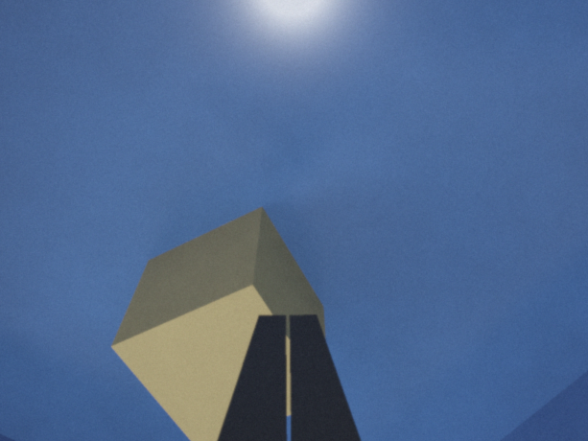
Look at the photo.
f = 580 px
Estimate the real-world distance between the block at (210, 318) and the bin at (367, 154).
1. 22.3 cm 2. 7.1 cm 3. 12.6 cm 4. 4.0 cm
2

Need the closer of the block at (210, 318) and the bin at (367, 154) to the camera.
1. the bin 2. the block
2

Please report the distance between the lens and pixel (99, 406).
1. 10.9 cm 2. 23.5 cm 3. 50.4 cm 4. 108.2 cm
2

How far apart are pixel (435, 210) and pixel (301, 255) in real space, point to point?
1. 2.3 cm 2. 4.7 cm
2

Estimate depth: pixel (446, 173).
1. 18.5 cm 2. 13.0 cm
1

How far off is pixel (570, 313) from whoever took this picture?
1. 155.4 cm 2. 21.0 cm 3. 41.0 cm 4. 79.8 cm
2

From where this photo was taken, how far away is pixel (82, 287)?
1. 13.2 cm 2. 20.7 cm 3. 8.4 cm 4. 5.4 cm
2

What's the distance from my viewpoint to pixel (435, 210)?
1. 19.1 cm 2. 52.4 cm 3. 31.7 cm
1

